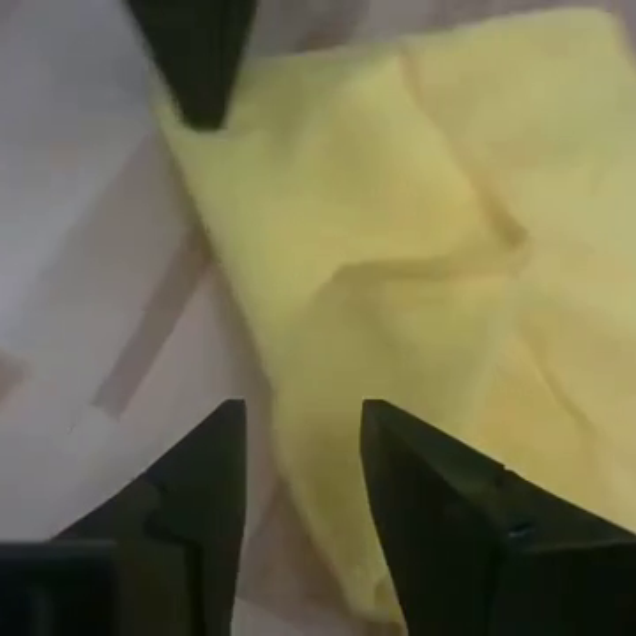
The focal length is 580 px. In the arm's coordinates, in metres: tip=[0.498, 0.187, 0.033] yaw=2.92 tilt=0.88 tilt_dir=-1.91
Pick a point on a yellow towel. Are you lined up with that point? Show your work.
Yellow towel: at (516, 255)
Going straight down, the gripper lands at: (262, 479)
Gap right in the image ≈ 0.081 m
Gap up in the image ≈ 0.072 m
Image right, in the arm's axes = (cos(yaw), sin(yaw)) = (cos(2.92), sin(2.92)) = (-0.976, 0.220)
Image up, in the arm's axes = (-sin(yaw), cos(yaw)) = (-0.220, -0.976)
Move = gap right × image right + gap up × image up = 0.081 × (-0.976, 0.220) + 0.072 × (-0.220, -0.976) = (-0.095, -0.052) m
New position = tip + move = (0.498, 0.187) + (-0.095, -0.052) = (0.403, 0.135) m
Distance to move = √((-0.095)² + (-0.052)²) = 0.108 m
Lined up (within 0.02 m)? 0.108 ≥ 0.02, so no
